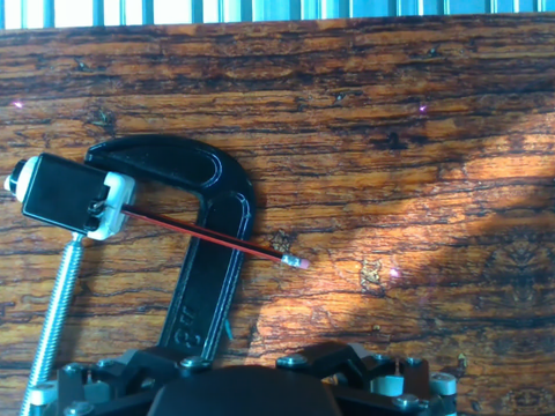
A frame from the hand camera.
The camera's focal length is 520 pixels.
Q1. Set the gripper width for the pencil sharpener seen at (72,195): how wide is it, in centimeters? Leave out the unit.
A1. 4

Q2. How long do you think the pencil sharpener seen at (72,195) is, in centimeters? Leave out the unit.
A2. 8

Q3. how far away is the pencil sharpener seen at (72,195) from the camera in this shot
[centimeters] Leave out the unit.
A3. 34

